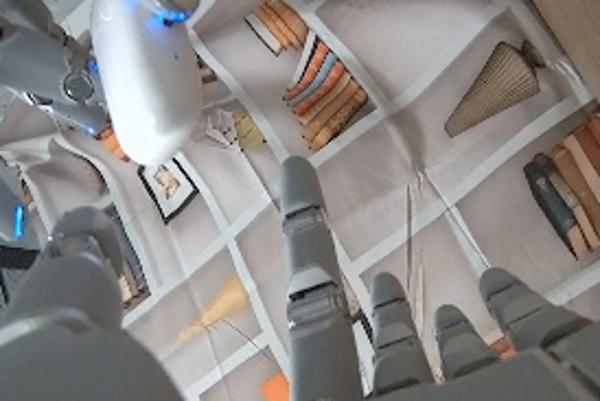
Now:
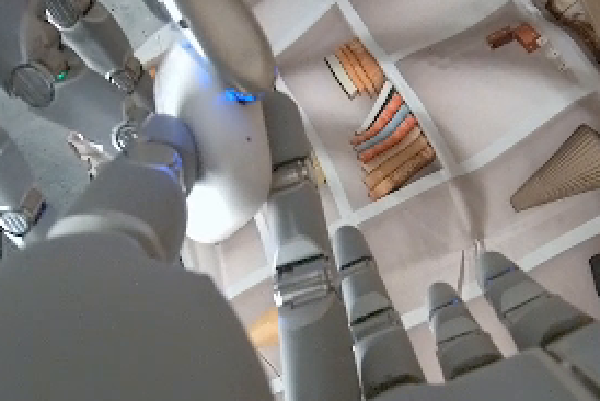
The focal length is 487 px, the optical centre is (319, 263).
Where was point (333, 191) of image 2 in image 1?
[274, 149]
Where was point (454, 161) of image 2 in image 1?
[386, 99]
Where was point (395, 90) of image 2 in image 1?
[319, 39]
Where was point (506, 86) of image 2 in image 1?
[425, 17]
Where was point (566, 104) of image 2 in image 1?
[482, 24]
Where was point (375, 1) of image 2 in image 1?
out of view
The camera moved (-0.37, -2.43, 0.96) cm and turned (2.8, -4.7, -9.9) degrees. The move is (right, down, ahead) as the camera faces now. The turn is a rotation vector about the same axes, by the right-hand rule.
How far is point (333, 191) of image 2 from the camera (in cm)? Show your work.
Match in image 1: (274, 149)
Lens distortion: small, but non-square pixels can throw off triangulation
Depth ≈ 69.5 cm
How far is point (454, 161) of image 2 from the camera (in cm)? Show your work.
Match in image 1: (386, 99)
Lens distortion: small, but non-square pixels can throw off triangulation
Depth ≈ 66.1 cm
